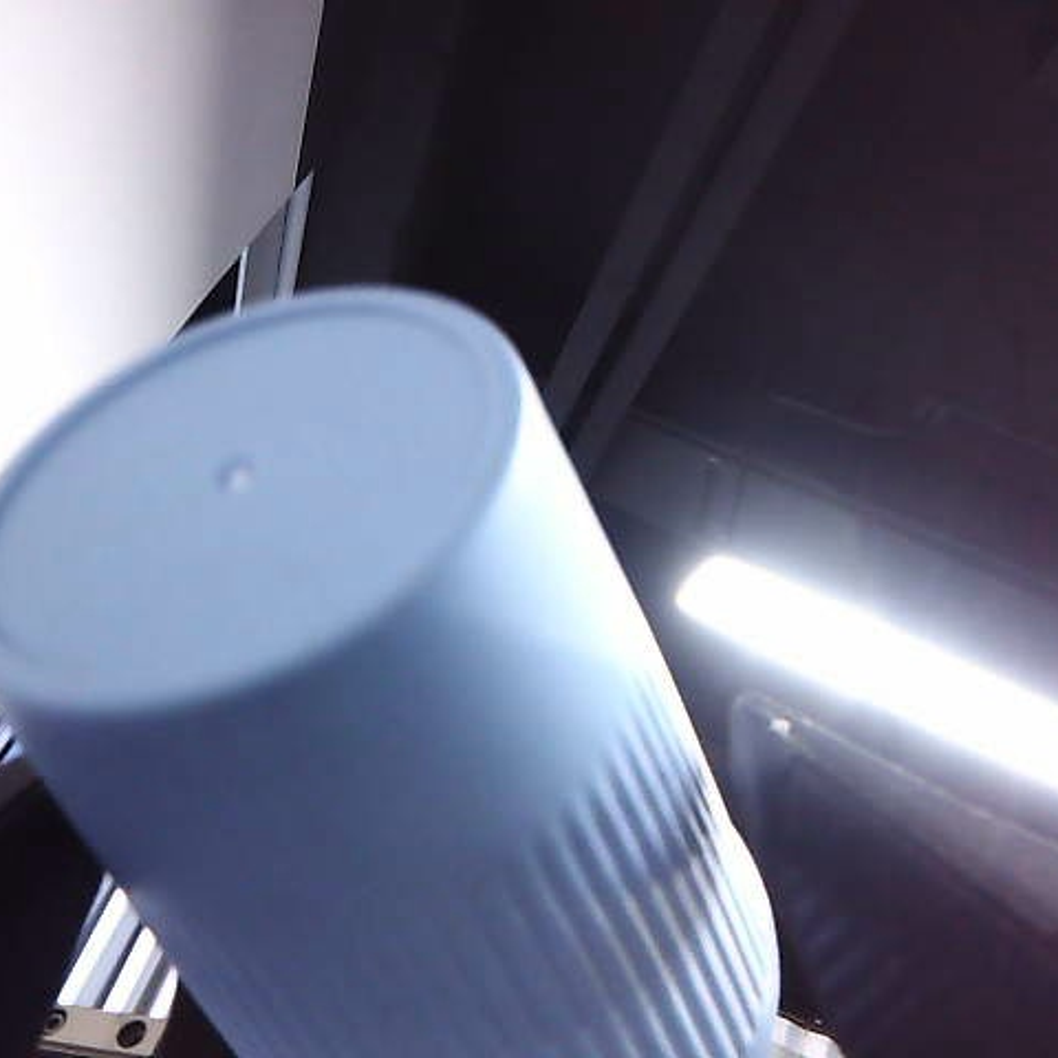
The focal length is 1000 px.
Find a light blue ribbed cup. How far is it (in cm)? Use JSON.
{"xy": [298, 618], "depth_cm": 8.2}
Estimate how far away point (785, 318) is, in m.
2.64
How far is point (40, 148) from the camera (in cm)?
124.8
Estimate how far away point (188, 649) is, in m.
0.08
